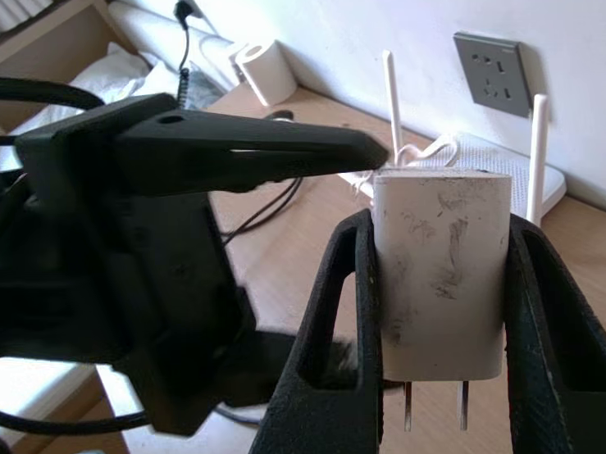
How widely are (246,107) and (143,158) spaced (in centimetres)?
106.4

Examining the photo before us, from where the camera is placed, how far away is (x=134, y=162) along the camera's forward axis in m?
0.16

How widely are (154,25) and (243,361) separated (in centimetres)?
173.7

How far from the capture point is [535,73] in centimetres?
49.1

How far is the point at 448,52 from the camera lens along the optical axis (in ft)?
1.95

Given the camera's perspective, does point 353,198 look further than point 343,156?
Yes

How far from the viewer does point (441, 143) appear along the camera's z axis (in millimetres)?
691

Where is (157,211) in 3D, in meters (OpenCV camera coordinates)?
(-0.045, -0.005, 0.175)

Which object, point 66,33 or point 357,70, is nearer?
point 357,70

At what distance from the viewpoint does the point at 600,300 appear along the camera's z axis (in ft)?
1.50

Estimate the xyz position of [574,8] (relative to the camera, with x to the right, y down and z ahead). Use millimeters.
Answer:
(220, -179, 402)

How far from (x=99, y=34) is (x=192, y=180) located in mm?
2369

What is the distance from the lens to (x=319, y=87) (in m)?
1.05

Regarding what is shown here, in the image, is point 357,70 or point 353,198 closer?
point 353,198

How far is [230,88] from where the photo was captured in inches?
56.43

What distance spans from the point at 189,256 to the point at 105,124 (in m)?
0.05

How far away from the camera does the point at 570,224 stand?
20.86 inches

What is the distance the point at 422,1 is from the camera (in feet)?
1.87

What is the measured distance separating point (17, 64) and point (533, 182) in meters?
2.22

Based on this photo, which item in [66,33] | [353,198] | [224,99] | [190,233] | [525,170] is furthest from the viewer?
[66,33]

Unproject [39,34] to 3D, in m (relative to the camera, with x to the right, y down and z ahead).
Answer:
(-0.959, -0.712, 2.163)

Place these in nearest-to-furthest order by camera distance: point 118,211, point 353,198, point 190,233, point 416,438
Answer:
point 118,211, point 190,233, point 416,438, point 353,198

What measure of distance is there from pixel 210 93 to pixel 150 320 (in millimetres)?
1392
